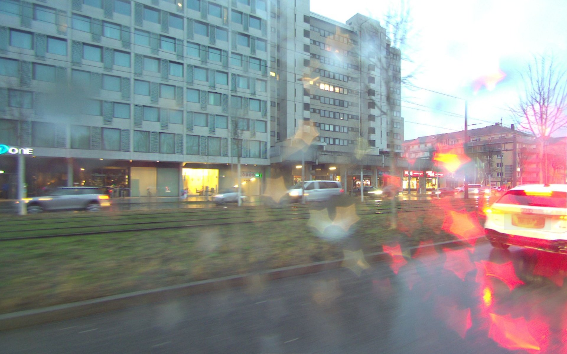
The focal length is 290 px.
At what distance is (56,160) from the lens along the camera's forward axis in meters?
31.1

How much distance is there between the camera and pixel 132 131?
33.0m

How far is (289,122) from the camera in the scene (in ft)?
179

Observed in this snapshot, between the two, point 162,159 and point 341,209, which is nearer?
point 341,209

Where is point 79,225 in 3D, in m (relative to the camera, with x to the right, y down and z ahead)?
(-6.13, 1.32, 8.64)

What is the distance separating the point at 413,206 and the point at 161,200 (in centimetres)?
2359

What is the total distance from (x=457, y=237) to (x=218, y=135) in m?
34.8

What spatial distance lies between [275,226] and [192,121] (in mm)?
31237

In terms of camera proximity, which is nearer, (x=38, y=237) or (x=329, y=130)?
(x=38, y=237)

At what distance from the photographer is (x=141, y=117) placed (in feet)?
110

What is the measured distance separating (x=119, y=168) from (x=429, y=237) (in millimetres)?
35647

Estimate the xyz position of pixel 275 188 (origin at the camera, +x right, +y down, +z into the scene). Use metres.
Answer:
(-1.66, 1.53, 46.66)

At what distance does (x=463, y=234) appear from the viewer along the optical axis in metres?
7.23

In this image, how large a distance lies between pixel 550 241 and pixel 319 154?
40.4 meters

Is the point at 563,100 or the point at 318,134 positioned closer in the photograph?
the point at 563,100

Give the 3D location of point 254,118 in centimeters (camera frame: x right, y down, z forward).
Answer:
(-441, -819, 4083)

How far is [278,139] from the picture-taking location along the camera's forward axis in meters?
56.4

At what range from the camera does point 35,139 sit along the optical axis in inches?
1138

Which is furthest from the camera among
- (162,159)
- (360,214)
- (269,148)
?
(269,148)

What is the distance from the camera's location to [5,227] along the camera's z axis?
8085 millimetres

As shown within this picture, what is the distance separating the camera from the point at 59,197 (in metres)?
14.9

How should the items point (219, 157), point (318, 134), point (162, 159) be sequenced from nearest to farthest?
point (162, 159) < point (219, 157) < point (318, 134)

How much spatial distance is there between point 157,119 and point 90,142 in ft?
23.9
